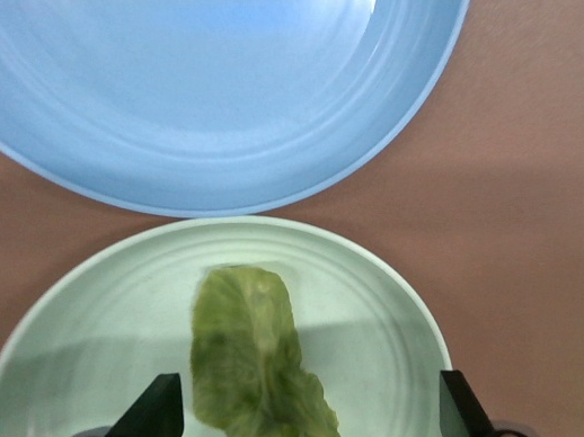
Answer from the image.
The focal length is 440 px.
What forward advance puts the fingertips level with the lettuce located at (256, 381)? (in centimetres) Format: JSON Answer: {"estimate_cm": 2.0}
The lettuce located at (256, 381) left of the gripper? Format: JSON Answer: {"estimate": true}
